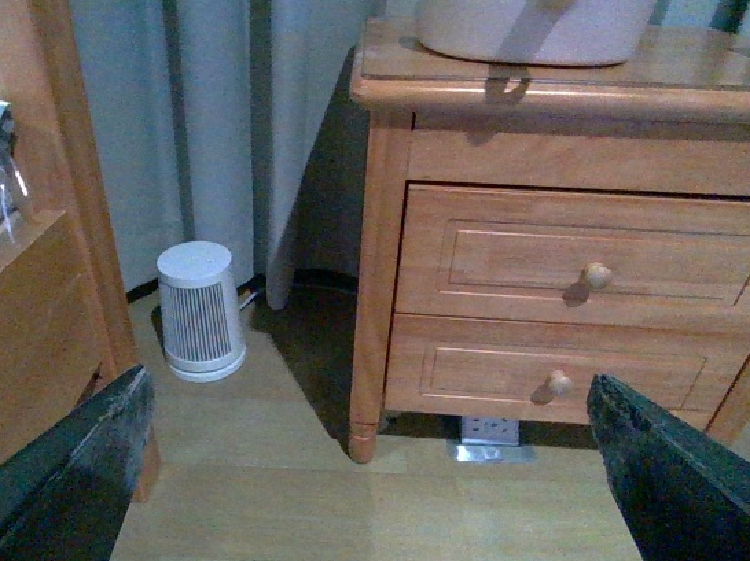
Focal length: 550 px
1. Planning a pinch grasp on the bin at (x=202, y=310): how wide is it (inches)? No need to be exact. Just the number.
5
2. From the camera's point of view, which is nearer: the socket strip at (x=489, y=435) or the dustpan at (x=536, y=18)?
dustpan
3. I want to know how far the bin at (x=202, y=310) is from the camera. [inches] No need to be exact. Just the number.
32
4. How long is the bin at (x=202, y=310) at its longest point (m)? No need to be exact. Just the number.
0.22
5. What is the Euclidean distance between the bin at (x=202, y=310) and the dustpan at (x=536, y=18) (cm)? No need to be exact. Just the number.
57
